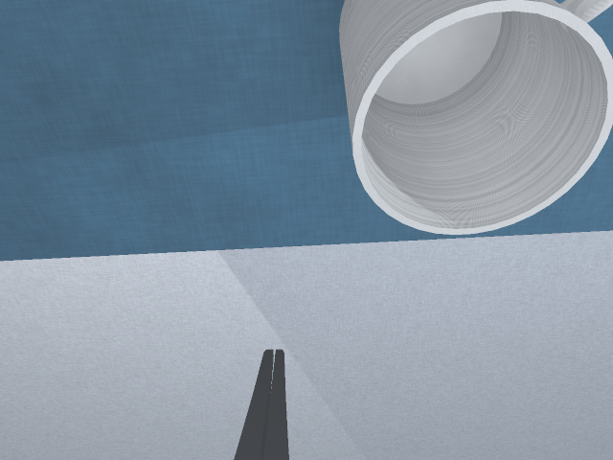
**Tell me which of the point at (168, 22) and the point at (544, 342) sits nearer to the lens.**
The point at (168, 22)

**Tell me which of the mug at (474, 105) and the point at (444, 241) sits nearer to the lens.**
The mug at (474, 105)

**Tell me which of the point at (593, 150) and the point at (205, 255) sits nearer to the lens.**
The point at (593, 150)

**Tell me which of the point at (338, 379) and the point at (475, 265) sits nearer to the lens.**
The point at (475, 265)

